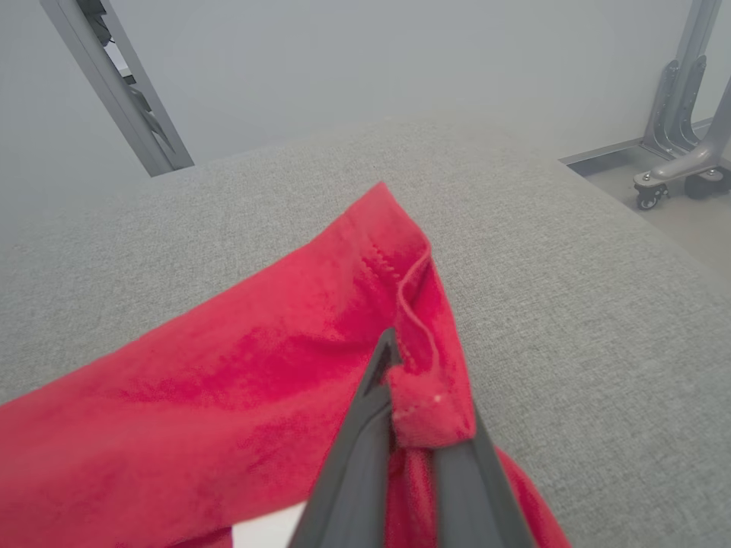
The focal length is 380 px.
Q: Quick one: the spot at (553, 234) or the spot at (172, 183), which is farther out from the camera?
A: the spot at (172, 183)
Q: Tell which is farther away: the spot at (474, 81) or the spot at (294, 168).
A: the spot at (474, 81)
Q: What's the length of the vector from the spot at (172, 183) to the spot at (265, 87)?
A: roughly 33.7 cm
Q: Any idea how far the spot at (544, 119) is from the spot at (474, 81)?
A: roughly 18.1 cm
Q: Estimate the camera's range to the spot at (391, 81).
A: roughly 62.2 cm
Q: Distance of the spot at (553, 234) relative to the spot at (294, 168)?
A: roughly 20.5 cm
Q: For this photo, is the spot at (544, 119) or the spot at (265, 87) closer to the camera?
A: the spot at (265, 87)
